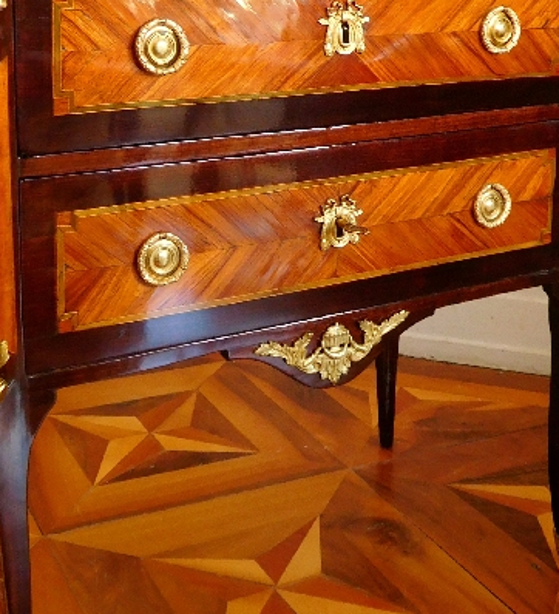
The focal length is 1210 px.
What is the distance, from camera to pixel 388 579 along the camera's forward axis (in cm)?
162

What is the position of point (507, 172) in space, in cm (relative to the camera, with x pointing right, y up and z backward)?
(26, 15, -138)

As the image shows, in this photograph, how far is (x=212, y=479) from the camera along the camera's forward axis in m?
1.90

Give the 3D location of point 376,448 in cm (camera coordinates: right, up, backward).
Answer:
(16, -24, -203)

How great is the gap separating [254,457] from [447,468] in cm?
31

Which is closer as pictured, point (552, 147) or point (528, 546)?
point (552, 147)

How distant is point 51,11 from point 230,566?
2.85 feet

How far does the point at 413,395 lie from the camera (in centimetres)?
225

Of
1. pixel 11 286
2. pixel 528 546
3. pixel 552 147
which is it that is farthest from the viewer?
pixel 528 546

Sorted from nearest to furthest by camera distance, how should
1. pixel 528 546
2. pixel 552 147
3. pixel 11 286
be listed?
1. pixel 11 286
2. pixel 552 147
3. pixel 528 546

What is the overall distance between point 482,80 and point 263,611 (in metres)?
0.71

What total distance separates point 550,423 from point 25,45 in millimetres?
910

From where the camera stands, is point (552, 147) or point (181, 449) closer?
point (552, 147)

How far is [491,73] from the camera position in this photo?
1327 millimetres

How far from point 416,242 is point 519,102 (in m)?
0.20

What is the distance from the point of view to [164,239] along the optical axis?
1.14m

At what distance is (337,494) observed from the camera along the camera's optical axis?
1.86 m

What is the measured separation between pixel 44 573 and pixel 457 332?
1099 millimetres

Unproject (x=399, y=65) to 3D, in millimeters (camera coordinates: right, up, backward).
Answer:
(122, 247, -1248)

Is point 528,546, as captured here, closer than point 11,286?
No

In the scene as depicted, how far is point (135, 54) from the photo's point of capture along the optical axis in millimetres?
1079

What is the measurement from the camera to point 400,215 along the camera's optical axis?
51.5 inches

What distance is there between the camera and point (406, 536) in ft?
5.69
